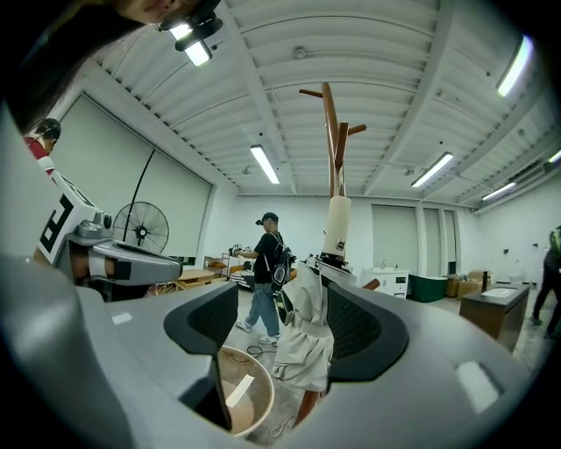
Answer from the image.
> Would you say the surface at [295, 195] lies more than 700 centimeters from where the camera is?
no
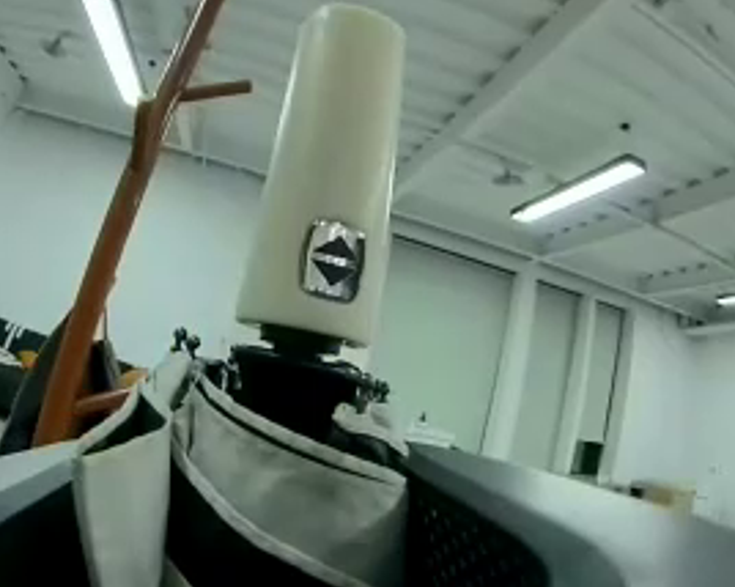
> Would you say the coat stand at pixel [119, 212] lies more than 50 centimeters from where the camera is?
no
